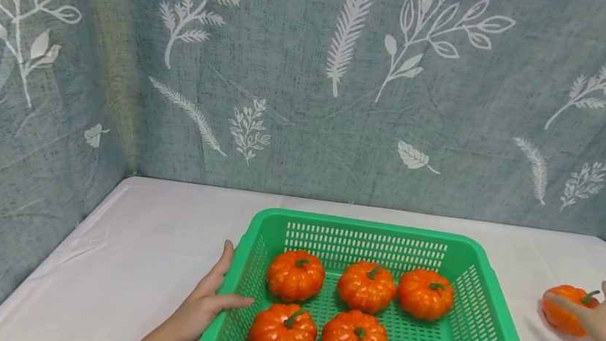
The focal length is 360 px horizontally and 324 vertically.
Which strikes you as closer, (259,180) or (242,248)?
(242,248)

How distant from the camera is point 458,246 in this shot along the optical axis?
52.3 centimetres

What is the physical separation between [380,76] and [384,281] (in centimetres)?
34.5

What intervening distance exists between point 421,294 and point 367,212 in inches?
9.38

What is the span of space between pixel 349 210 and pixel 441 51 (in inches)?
14.14

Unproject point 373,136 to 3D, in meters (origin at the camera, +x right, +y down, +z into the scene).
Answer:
(0.125, -0.067, 0.635)

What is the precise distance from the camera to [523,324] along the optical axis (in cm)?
53.5

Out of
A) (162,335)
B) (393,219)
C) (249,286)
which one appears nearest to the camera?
(162,335)

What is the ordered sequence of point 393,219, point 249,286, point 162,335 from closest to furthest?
point 162,335, point 249,286, point 393,219

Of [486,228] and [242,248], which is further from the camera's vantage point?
[486,228]

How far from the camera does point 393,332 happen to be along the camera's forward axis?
498 mm

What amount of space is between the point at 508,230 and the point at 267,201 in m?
0.510

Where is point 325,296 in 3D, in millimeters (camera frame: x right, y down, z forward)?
(34, 209, 536)

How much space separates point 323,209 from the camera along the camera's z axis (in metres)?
0.711

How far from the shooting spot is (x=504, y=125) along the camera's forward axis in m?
0.592

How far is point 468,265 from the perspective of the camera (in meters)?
0.519

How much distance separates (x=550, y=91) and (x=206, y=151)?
0.594 metres

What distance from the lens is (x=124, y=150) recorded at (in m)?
0.716

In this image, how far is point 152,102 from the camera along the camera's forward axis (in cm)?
64.6

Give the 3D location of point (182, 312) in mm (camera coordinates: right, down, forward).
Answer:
(-125, 166, 392)

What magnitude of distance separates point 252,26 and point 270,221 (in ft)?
1.021

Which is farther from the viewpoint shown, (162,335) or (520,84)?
(520,84)

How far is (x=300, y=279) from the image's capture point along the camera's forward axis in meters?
0.503
